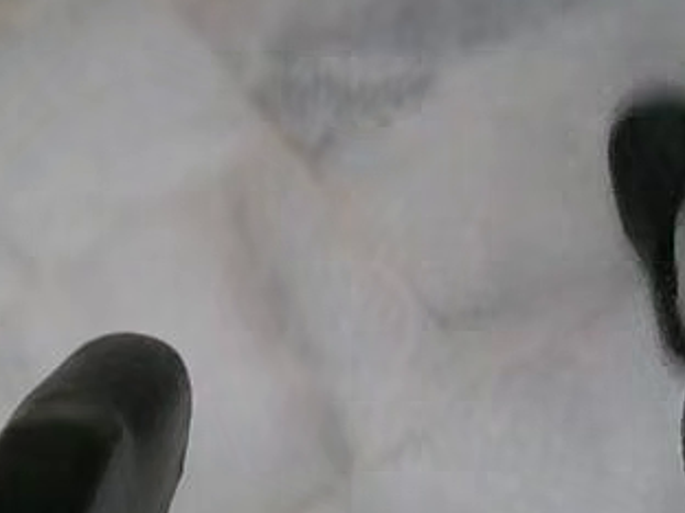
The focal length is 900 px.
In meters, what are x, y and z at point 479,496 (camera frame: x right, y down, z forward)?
(0.105, 0.184, 0.666)

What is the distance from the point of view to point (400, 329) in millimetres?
657

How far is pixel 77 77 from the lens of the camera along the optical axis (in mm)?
689

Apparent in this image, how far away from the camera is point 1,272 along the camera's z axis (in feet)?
2.385

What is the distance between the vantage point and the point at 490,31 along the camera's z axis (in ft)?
2.028

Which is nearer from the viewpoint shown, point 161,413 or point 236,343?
point 161,413

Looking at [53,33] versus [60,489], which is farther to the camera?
[53,33]

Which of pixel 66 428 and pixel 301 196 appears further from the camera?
pixel 301 196

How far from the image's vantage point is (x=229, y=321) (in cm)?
68.5

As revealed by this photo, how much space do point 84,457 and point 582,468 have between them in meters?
0.625

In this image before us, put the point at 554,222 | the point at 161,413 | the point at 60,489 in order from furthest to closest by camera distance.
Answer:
the point at 554,222 → the point at 161,413 → the point at 60,489

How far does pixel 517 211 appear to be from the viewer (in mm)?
628

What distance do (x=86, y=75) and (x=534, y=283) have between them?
37.2cm

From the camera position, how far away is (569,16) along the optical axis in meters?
0.606

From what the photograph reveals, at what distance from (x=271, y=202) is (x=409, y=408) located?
186 mm

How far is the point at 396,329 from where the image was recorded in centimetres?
65.8

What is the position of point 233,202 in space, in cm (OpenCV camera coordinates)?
(-8.1, -3.9, 67.4)

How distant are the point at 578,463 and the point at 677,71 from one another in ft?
0.940

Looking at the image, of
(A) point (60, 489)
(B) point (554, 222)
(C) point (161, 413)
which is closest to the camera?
(A) point (60, 489)

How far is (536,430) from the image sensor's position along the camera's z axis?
0.645 m

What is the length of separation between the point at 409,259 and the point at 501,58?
0.511 ft

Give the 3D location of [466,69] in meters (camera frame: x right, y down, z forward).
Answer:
(0.087, -0.130, 0.625)

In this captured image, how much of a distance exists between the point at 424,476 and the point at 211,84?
33.5cm
